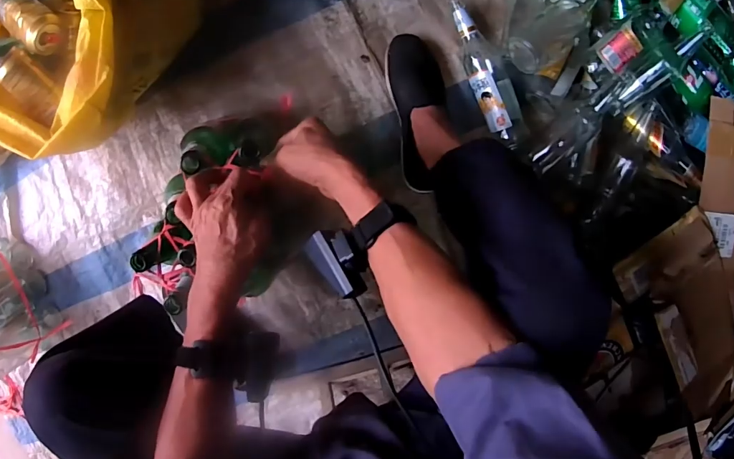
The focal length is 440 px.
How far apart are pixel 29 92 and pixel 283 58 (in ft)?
1.38

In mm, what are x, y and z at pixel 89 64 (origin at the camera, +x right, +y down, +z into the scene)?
(-358, -218, 469)

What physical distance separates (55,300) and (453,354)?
83.7 cm

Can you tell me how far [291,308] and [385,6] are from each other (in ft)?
1.81

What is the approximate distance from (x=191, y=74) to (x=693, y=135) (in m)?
0.93

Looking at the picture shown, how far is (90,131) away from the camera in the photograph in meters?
0.50

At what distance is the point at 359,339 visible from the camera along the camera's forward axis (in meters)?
0.79

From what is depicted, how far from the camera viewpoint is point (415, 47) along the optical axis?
65.9 centimetres

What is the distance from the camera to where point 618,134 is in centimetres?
69.3

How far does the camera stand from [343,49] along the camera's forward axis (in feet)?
2.30

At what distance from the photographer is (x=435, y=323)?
0.34 meters

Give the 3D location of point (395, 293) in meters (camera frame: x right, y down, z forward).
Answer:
(0.025, 0.053, 0.368)

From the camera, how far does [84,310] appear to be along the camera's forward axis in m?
0.75

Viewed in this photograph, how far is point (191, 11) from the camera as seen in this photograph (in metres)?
0.64

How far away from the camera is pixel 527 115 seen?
71.9 cm

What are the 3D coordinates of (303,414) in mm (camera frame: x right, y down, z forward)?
(-111, 363, 809)
